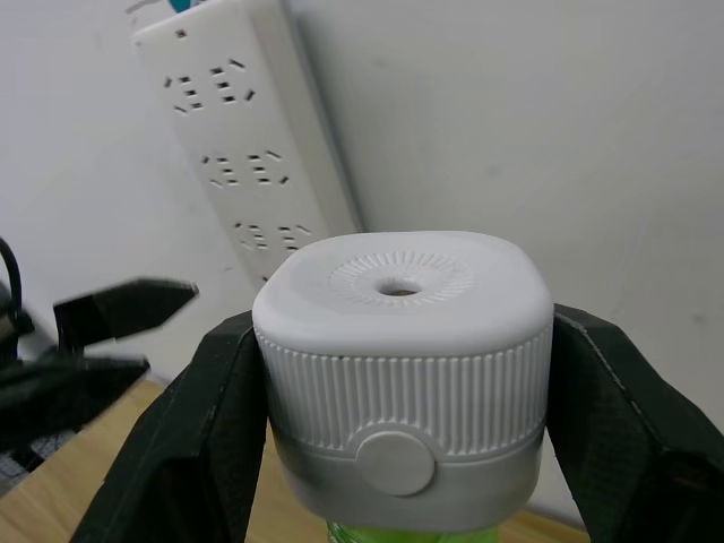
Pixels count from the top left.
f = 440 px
**Question:** What depth does the camera see point (542, 402) at in millimeters?
**Answer:** about 78 mm

**Question:** Compute the depth difference, point (431, 114) minus point (577, 356). Give it in millimeters.
**Answer:** about 130 mm

**Question:** Distance of point (281, 157) relative to point (431, 114) in millimeters?
**Answer:** about 75 mm

